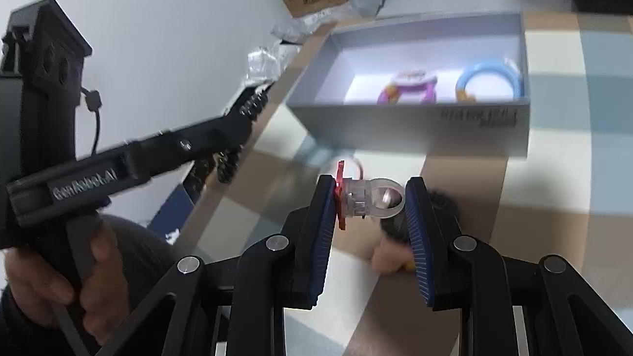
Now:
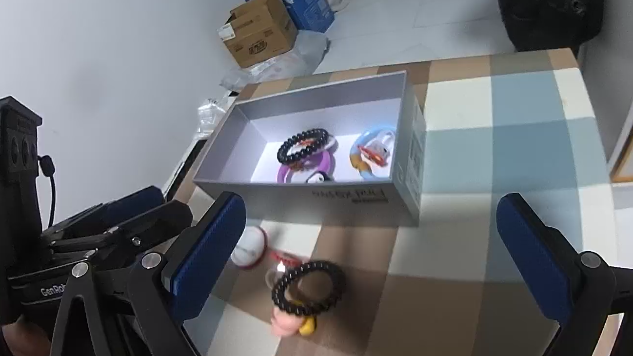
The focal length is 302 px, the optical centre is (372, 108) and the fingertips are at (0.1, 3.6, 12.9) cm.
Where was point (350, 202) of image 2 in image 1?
[477, 125]
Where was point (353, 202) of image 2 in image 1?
[480, 125]
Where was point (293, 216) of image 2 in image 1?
[394, 145]
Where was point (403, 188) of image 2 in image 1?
[530, 113]
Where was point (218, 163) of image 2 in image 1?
[312, 88]
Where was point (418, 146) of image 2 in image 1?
[527, 82]
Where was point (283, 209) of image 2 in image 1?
[385, 138]
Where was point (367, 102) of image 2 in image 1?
[477, 37]
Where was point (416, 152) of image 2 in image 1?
[527, 87]
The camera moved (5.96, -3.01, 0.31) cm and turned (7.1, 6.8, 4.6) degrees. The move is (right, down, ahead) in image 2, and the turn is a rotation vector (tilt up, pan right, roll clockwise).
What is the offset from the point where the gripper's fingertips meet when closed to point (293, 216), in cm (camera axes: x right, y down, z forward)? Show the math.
Match in image 1: (394, 145)
Lens distortion: too large to triangulate
Depth by eye ≈ 22.2 cm
Right of the camera ≈ -6.3 cm
Down from the camera ≈ 8.6 cm
From the fingertips = (right, down, depth) − fingertips = (-6.3, 8.6, 22.2) − (0.1, 3.6, 12.9) = (-6.4, 5.0, 9.3) cm
Would closing now pinch that exact spot? no
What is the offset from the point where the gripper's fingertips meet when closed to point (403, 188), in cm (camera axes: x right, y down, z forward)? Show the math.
Match in image 1: (530, 113)
Lens distortion: too large to triangulate
Depth by eye ≈ 17.6 cm
Right of the camera = (x − centre x) × depth ÷ focal length = (403 − 372) × 17.6 ÷ 302 = 1.8 cm
Down from the camera = (y − centre y) × depth ÷ focal length = (188 − 108) × 17.6 ÷ 302 = 4.7 cm
From the fingertips = (right, down, depth) − fingertips = (1.8, 4.7, 17.6) − (0.1, 3.6, 12.9) = (1.7, 1.1, 4.7) cm
Would closing now pinch that exact spot? no
